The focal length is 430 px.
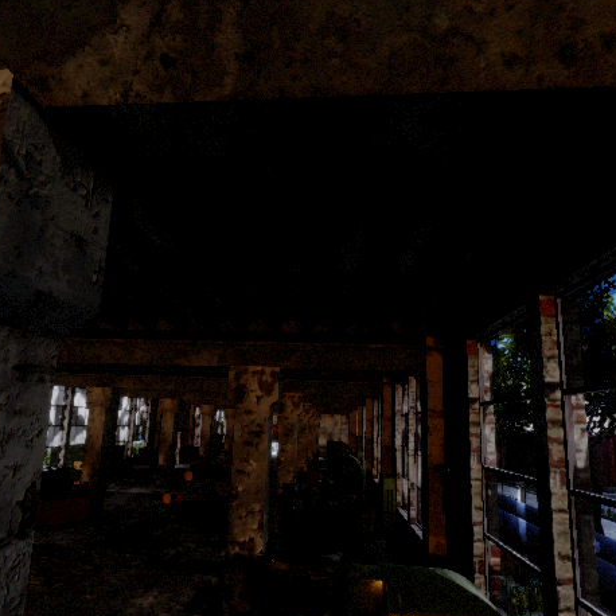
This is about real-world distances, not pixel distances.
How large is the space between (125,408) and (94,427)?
3120cm

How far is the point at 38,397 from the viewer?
1422 mm

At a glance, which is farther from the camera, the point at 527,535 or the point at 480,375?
the point at 527,535

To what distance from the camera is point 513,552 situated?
13.8ft

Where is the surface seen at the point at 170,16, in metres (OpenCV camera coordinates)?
(-0.39, -0.81, 1.29)

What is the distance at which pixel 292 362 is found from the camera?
7071 millimetres

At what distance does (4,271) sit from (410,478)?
942 cm

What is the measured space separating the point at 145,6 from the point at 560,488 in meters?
3.90

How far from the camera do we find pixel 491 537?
4.75 metres

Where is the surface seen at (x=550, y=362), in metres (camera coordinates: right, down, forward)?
(1.99, 0.48, 3.60)

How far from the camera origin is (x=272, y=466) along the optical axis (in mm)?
29621

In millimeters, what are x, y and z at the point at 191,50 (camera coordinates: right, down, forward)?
(-334, -719, 1290)

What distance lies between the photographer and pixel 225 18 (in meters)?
1.28

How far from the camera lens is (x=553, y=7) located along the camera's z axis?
1.23m

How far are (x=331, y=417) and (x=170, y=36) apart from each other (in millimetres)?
41610

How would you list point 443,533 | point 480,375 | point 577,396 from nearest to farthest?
point 577,396, point 480,375, point 443,533

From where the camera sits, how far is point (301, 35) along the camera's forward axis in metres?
1.27

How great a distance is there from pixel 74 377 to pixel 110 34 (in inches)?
556

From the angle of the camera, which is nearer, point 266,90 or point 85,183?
point 266,90

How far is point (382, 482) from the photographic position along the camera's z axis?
1117 centimetres

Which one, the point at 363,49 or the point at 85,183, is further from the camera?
the point at 85,183

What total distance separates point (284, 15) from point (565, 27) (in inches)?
29.1

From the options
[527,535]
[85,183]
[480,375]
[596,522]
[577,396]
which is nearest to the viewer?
[85,183]
